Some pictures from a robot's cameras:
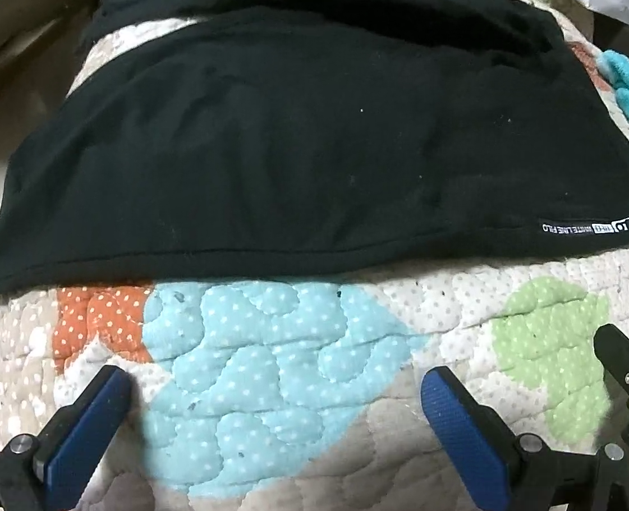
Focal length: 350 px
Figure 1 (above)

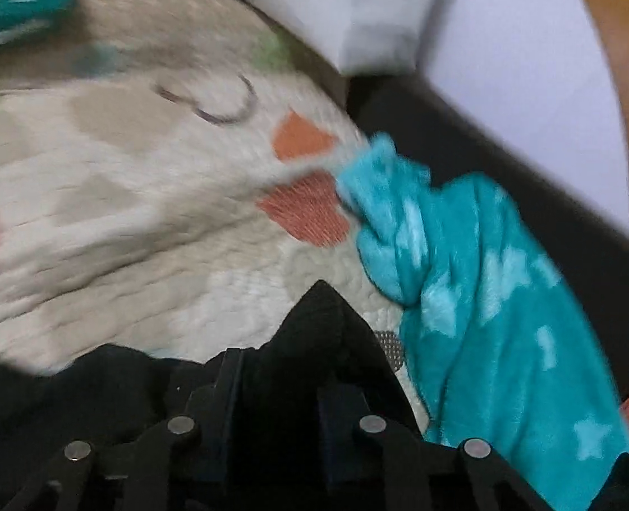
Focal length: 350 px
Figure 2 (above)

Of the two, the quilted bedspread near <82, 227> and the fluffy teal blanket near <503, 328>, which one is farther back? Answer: The fluffy teal blanket.
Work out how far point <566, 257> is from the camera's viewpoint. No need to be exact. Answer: 0.37 metres.
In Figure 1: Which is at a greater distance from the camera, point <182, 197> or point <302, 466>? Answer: Point <182, 197>.
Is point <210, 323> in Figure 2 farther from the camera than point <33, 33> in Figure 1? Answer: No.
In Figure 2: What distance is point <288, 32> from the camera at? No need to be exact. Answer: 0.43 metres.
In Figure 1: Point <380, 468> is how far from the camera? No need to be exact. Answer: 0.09 metres.
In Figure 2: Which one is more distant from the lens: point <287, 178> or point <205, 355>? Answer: Point <287, 178>.
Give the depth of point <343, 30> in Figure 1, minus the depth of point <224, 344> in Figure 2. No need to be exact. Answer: -0.05 metres.
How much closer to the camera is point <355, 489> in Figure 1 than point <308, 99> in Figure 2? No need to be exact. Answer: 0.35 metres.
